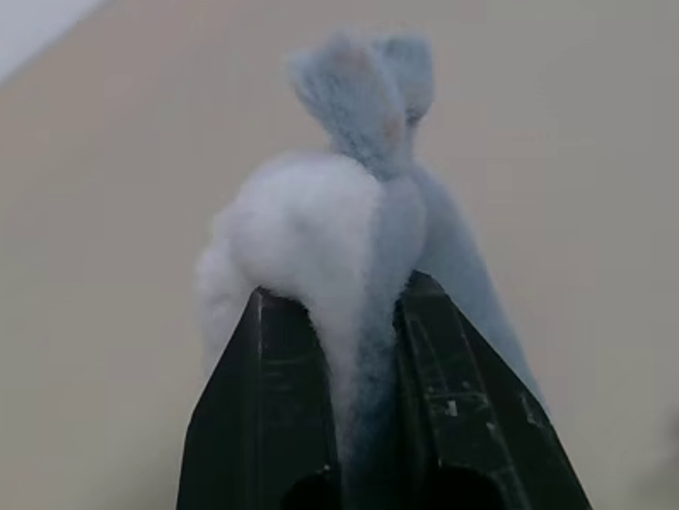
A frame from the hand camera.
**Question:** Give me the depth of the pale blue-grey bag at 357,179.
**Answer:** Relative to the camera, the pale blue-grey bag at 357,179 sits at a depth of 8.4 cm.

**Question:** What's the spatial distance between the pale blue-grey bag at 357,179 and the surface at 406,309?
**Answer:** From the pale blue-grey bag at 357,179 to the surface at 406,309 it is 1.8 cm.

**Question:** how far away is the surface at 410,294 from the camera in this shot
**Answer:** The surface at 410,294 sits 8.2 cm from the camera.

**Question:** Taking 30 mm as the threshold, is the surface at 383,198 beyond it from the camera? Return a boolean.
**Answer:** true

